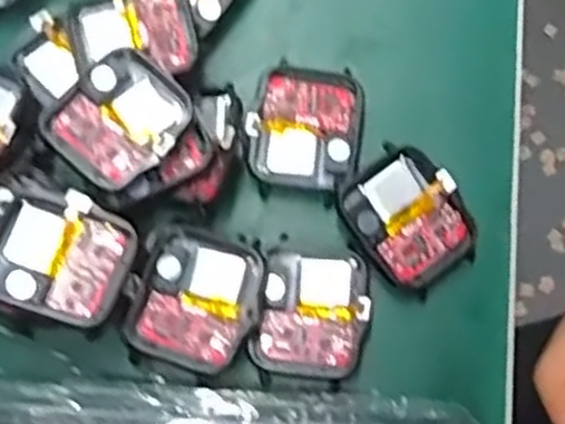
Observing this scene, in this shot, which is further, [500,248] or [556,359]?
[556,359]

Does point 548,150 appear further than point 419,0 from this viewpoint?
Yes

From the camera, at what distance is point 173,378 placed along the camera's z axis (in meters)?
0.257

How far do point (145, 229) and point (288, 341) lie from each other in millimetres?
61

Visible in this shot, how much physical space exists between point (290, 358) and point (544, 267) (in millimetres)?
769

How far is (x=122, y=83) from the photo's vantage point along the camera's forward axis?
270 mm

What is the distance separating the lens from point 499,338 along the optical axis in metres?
0.274

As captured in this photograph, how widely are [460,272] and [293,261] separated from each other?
5.8 cm

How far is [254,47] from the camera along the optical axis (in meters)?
0.294

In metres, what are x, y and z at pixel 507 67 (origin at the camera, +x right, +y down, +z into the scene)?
(0.083, -0.053, 0.299)

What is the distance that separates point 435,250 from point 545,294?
73.7cm

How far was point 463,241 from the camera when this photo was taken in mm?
275

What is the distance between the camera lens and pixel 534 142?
100.9 centimetres

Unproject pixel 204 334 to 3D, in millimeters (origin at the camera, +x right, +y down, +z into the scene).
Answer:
(-24, 38, 257)

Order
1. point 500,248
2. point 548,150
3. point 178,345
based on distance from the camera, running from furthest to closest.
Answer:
1. point 548,150
2. point 500,248
3. point 178,345

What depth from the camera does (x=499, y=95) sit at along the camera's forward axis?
297 millimetres

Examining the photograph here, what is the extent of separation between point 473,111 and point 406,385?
4.03 inches

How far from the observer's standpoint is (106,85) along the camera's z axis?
268 mm

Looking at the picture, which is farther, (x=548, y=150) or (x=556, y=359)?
(x=548, y=150)

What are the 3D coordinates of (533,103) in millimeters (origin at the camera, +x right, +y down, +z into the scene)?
(318, -138, 1022)

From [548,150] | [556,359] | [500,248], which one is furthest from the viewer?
[548,150]

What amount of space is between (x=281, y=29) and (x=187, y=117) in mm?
55

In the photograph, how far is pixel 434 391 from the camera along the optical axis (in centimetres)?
26.9
